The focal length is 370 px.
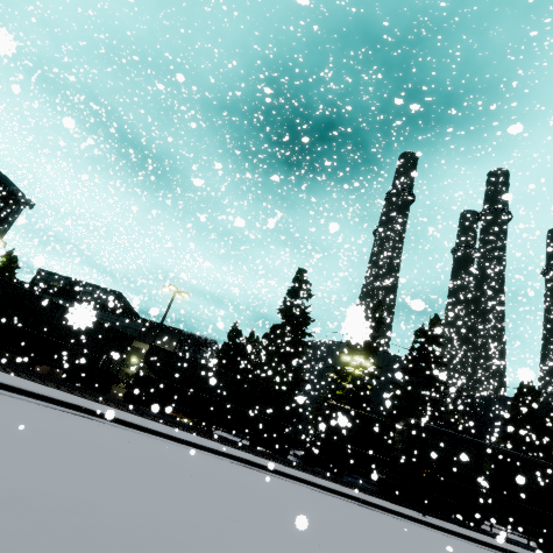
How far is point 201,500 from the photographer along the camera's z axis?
5.49 metres

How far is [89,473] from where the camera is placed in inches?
183

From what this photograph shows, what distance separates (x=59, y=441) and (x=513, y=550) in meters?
18.6

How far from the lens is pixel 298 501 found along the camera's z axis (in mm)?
9587

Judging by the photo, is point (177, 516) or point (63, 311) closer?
point (177, 516)

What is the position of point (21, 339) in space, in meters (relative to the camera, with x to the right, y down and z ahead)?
(-14.82, 3.70, 21.23)

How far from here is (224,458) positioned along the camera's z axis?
13.9 m

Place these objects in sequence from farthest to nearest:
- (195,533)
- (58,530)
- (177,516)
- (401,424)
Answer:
(401,424), (177,516), (195,533), (58,530)

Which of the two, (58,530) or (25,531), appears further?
(58,530)

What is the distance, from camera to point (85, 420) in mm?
10534

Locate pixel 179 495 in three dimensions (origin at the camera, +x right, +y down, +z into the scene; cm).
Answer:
(-138, 313, 528)

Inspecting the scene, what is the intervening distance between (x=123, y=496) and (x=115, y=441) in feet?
16.0

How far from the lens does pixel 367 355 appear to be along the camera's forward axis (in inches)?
1392

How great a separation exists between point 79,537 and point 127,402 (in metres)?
24.3

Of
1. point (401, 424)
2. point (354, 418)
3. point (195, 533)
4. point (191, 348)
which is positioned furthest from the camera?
point (191, 348)

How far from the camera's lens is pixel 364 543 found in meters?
6.89

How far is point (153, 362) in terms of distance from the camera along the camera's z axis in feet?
83.3

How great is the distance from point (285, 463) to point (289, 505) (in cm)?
1456

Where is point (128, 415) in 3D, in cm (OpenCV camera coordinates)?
(-641, 603, 1595)

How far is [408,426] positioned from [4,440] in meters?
23.9

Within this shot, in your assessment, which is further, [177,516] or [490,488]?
[490,488]

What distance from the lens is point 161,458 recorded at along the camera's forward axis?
8.49m

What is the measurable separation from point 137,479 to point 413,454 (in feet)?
72.5
